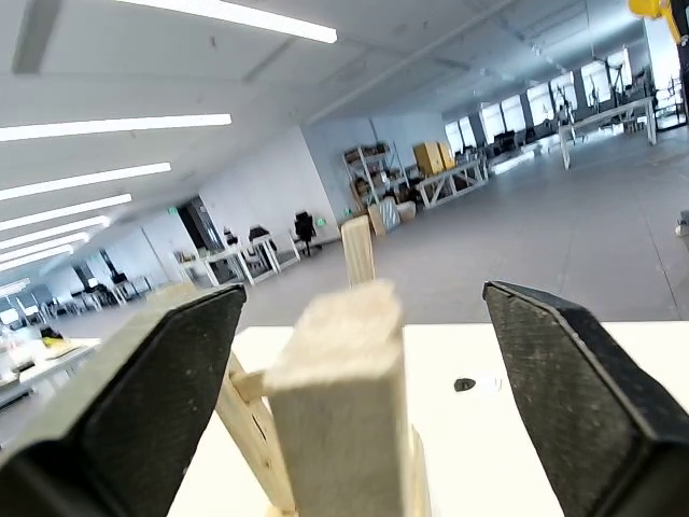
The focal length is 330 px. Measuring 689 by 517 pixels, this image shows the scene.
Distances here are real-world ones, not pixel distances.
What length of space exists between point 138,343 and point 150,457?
2.1 centimetres

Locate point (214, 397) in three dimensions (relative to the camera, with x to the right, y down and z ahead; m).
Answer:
(-0.037, 0.032, 0.084)

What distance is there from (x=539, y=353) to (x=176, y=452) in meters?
0.081

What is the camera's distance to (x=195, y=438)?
7.6 cm

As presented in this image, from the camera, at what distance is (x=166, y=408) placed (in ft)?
0.216

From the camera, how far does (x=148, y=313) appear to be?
0.231 ft

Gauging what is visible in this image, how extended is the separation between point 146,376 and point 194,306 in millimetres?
19

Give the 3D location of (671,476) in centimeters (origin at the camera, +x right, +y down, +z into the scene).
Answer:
(4.4, 2.8, 4.4)

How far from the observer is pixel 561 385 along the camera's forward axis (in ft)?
0.214

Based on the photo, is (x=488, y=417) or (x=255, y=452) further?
(x=488, y=417)

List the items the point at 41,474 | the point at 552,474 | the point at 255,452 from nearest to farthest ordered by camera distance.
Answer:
the point at 41,474, the point at 552,474, the point at 255,452

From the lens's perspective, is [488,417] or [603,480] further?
[488,417]

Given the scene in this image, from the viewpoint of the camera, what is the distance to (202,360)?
0.078 meters

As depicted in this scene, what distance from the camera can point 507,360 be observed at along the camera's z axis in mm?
91

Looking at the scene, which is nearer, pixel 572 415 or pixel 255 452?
pixel 572 415

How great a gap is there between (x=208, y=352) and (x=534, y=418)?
7.9 centimetres

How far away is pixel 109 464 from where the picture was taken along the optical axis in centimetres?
5.3

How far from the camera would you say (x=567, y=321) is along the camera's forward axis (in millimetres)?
65

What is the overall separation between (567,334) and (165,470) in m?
0.083

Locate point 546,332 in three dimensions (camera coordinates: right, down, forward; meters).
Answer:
(0.040, 0.012, 0.069)

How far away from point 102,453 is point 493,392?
14.80 inches

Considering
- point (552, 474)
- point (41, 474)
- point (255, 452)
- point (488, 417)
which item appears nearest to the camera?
point (41, 474)

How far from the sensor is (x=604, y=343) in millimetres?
61
